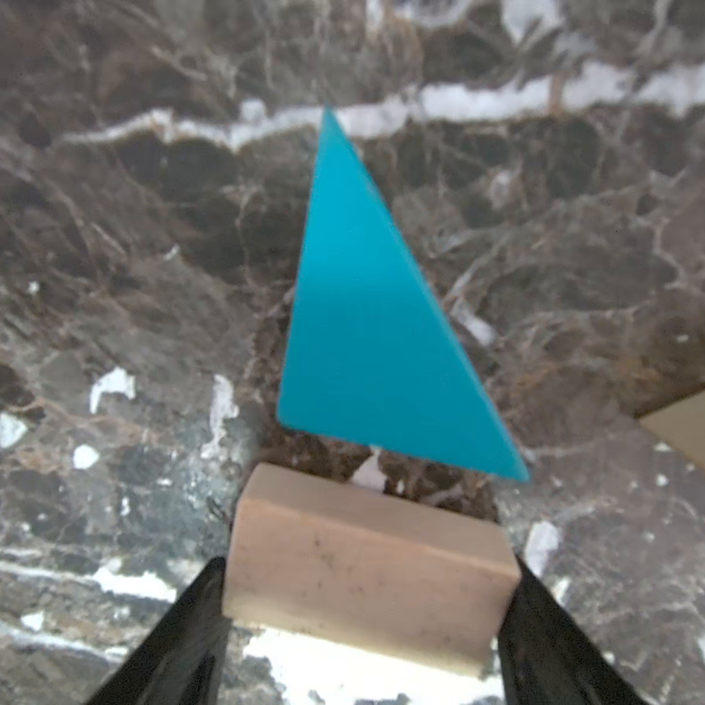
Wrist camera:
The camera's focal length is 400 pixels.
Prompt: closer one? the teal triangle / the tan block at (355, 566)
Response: Pretty sure it's the teal triangle.

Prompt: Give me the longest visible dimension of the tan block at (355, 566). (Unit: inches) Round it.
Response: About 2 in, I think.

